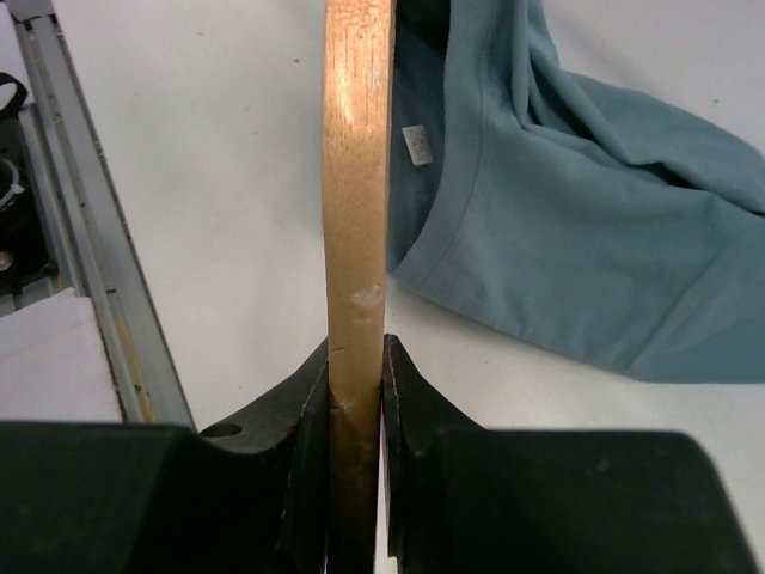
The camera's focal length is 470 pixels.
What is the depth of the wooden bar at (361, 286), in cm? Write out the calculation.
Actual span ≈ 1.1 cm
Endpoints: (326, 285), (385, 287)
Apparent span = √((385 − 326)² + (287 − 285)²) = 59 px
Distance from the camera = focal length × actual span / apparent span = 470 × 1.1 / 59 = 8.8 cm
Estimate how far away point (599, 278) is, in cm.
31.8
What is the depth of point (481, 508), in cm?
3.1
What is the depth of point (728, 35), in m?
0.477
